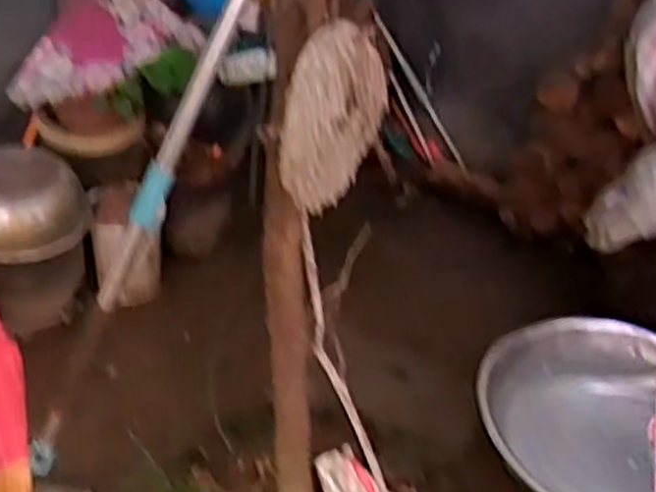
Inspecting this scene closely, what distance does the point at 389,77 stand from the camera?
2.481m

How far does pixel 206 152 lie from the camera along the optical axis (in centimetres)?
208.6

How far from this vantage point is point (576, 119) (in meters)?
1.913

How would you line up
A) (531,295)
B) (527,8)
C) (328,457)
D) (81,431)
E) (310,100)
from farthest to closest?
(531,295) → (527,8) → (81,431) → (328,457) → (310,100)

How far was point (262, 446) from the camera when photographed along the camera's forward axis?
1.665 m

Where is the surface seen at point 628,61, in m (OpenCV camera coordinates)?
(0.647, -0.399, 1.730)

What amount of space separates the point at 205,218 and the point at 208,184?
0.098 m

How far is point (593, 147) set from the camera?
75.39 inches

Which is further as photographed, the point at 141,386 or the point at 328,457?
the point at 141,386

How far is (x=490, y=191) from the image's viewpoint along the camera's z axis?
8.078 ft

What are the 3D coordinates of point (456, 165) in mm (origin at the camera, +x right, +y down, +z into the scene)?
(406, -258, 2502)

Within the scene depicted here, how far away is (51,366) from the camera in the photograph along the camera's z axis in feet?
6.200

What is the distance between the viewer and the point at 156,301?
6.426 feet

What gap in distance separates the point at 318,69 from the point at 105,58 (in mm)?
1241

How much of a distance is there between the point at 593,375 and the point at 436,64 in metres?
1.119

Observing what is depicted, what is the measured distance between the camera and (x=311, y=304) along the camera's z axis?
1.221 m

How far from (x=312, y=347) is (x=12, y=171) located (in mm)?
949

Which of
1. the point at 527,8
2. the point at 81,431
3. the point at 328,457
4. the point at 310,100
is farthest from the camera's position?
the point at 527,8

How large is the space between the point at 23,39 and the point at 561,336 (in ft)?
5.207

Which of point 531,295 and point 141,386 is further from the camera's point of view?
point 531,295

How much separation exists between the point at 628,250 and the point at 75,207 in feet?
4.346

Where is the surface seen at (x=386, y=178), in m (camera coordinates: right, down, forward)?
(0.181, -0.215, 2.457)

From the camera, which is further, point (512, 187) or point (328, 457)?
point (512, 187)
